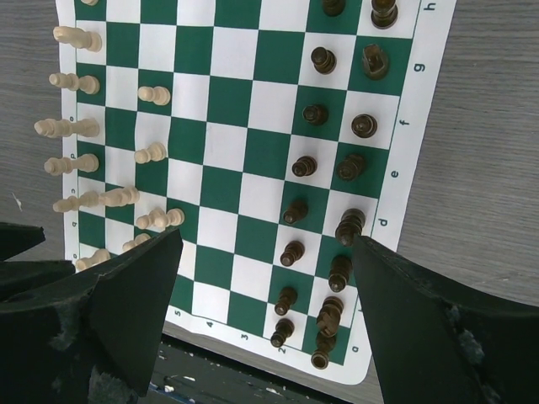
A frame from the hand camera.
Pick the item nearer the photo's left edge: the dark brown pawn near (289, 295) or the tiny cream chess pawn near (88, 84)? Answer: the tiny cream chess pawn
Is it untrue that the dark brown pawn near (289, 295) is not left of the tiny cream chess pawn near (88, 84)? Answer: no
